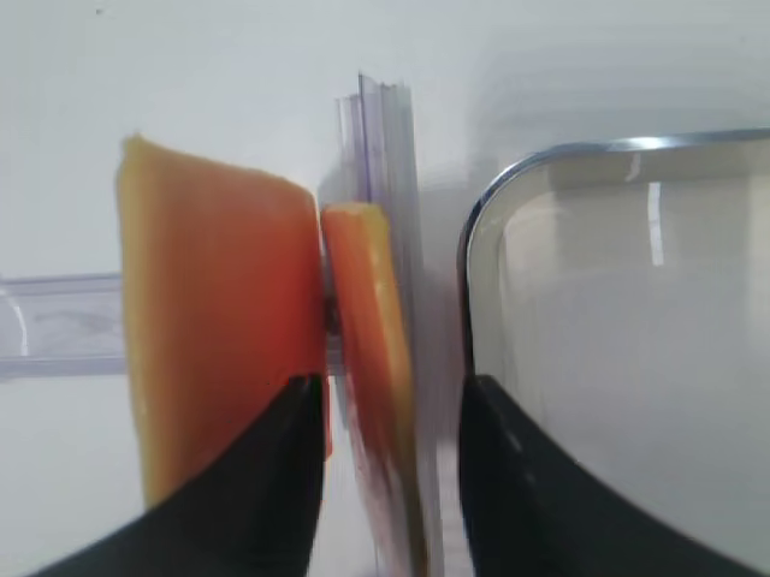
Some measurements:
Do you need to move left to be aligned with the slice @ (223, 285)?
Yes
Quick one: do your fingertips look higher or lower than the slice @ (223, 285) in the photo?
Lower
